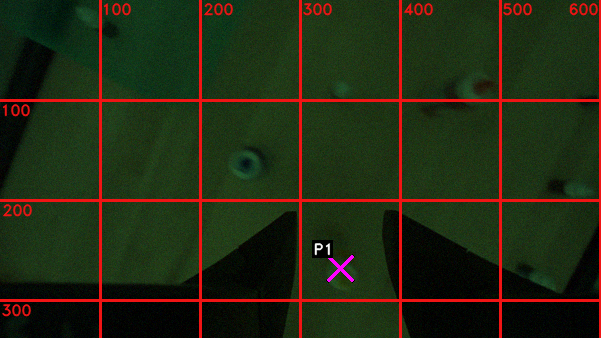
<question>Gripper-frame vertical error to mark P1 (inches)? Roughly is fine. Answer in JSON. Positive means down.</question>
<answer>{"down_in": 5}</answer>
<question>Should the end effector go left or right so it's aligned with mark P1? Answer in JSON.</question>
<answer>{"result": "right"}</answer>
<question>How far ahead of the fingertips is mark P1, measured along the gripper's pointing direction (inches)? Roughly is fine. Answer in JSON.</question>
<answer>{"result_in": 6}</answer>
